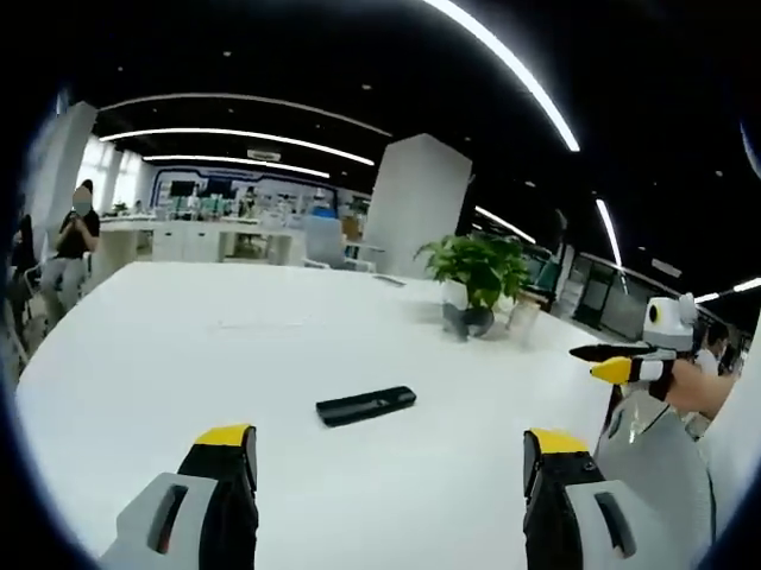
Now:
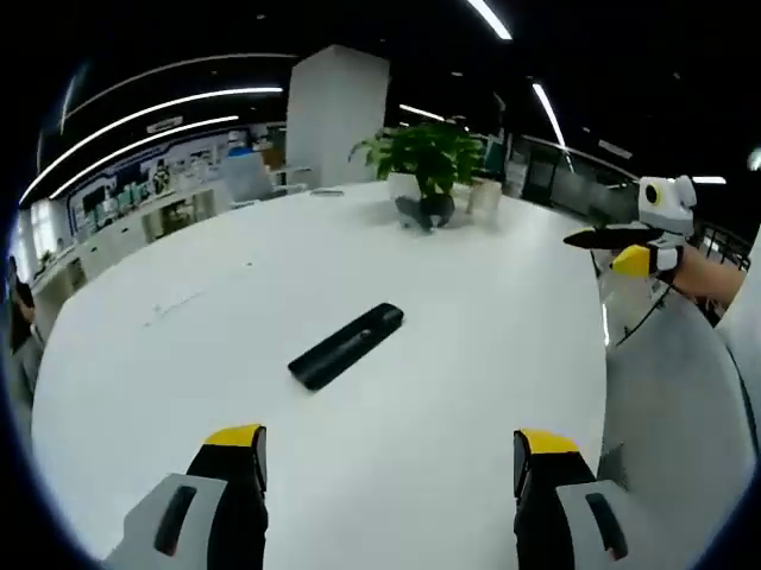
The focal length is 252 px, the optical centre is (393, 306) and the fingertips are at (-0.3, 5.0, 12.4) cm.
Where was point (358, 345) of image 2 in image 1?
[374, 409]
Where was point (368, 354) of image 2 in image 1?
[380, 417]
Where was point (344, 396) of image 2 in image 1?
[352, 441]
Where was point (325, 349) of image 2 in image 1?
[346, 403]
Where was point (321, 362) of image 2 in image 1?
[341, 410]
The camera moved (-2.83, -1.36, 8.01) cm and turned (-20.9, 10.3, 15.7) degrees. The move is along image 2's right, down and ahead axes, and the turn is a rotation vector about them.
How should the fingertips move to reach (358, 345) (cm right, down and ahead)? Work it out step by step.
Match in image 1: (374, 409)
Lens distortion: too large to triangulate
Depth ≈ 27.1 cm
Right of the camera = (x - centre x) · depth / focal length = (358 - 393) · 27.1 / 252 = -3.8 cm
Down from the camera = (y - centre y) · depth / focal length = (345 - 306) · 27.1 / 252 = 4.2 cm
From the fingertips = (right, down, depth) - fingertips = (-3.8, 4.2, 27.1) - (-0.3, 5.0, 12.4) = (-3.5, -0.8, 14.7) cm
Would the fingertips close on that exact spot? no
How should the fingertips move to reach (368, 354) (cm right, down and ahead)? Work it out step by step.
Match in image 1: (380, 417)
Lens distortion: too large to triangulate
Depth ≈ 26.8 cm
Right of the camera ≈ -2.8 cm
Down from the camera ≈ 5.2 cm
From the fingertips = (right, down, depth) - fingertips = (-2.8, 5.2, 26.8) - (-0.3, 5.0, 12.4) = (-2.5, 0.2, 14.4) cm
Would the fingertips close on that exact spot? no
